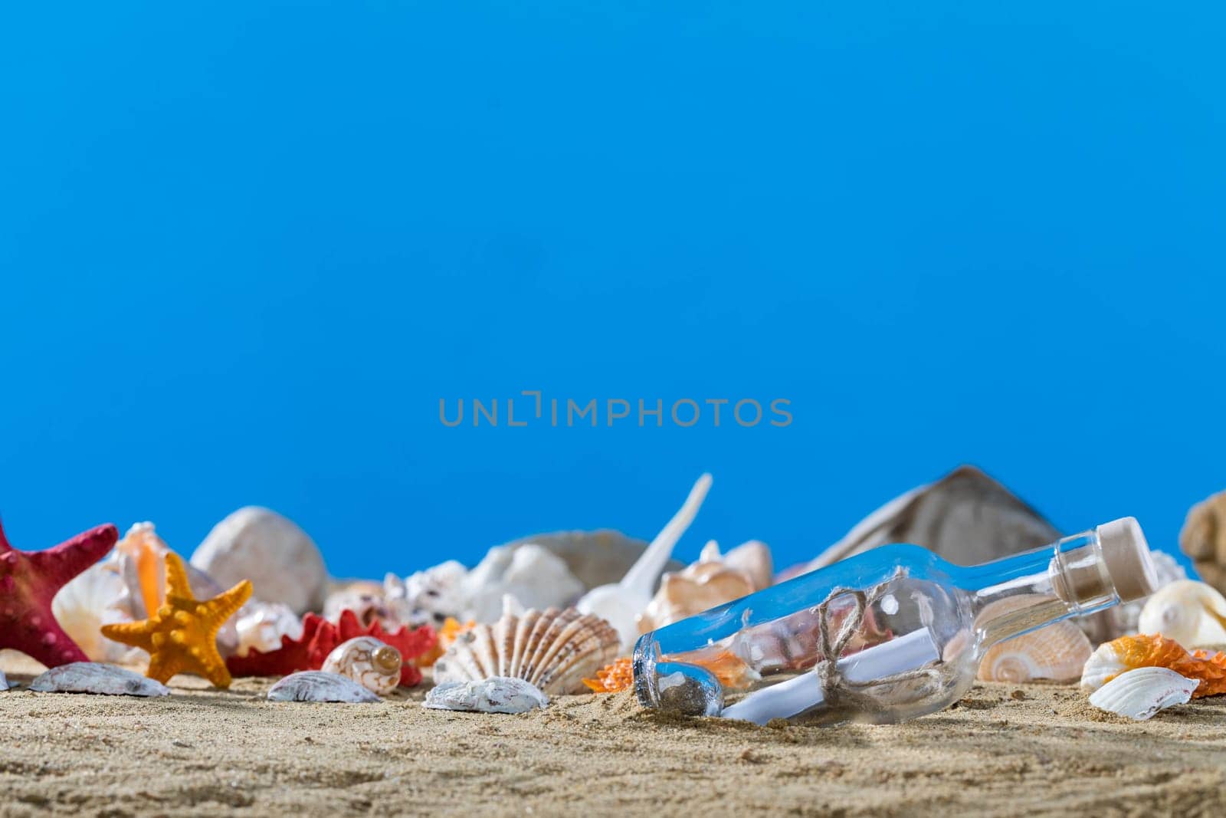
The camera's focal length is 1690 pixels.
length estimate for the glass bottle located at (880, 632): 125 millimetres
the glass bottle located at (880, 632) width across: 40 millimetres
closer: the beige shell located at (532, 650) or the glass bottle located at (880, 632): the glass bottle
